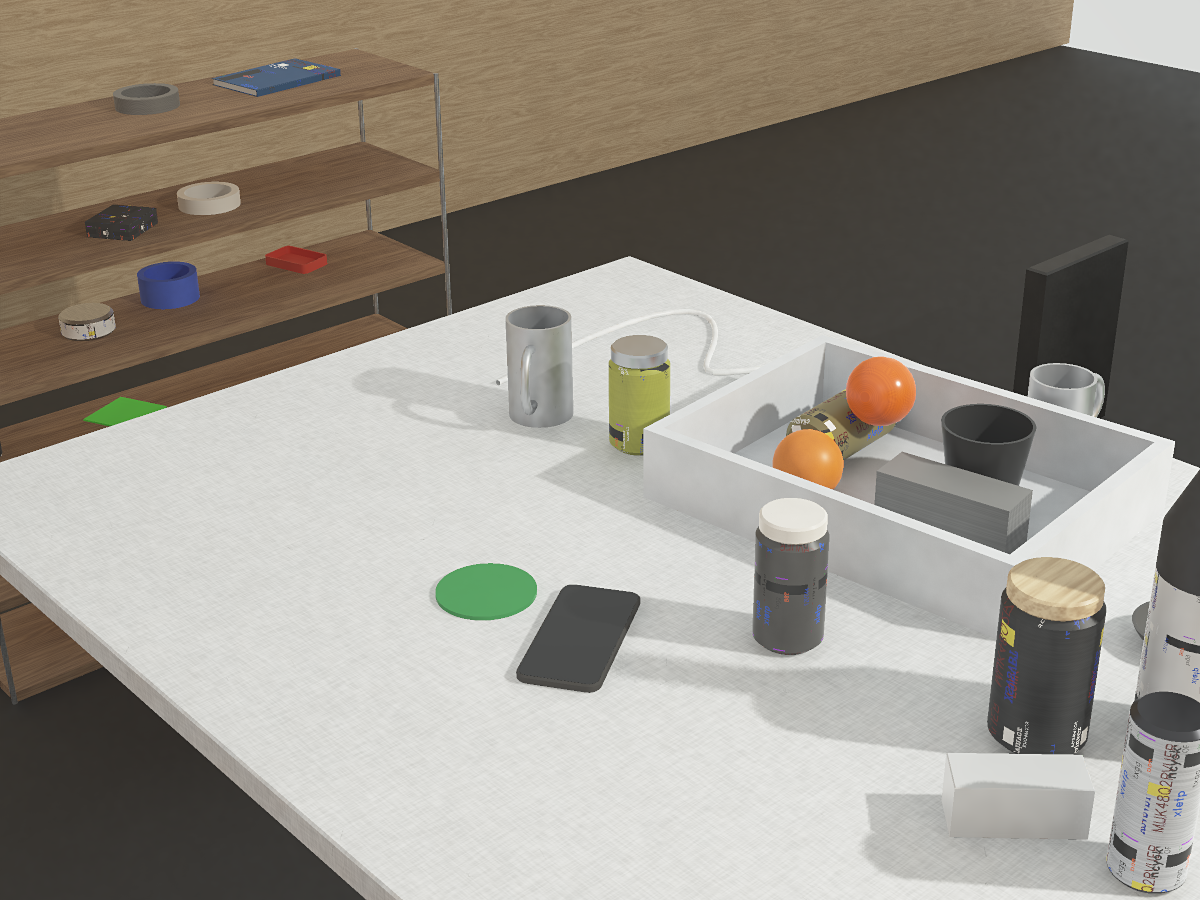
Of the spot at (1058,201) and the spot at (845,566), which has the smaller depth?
the spot at (845,566)
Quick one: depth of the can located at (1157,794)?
3.6 feet
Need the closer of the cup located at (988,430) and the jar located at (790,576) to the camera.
the jar
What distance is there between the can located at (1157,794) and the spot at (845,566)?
1.5 feet
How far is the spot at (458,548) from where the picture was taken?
5.1 feet
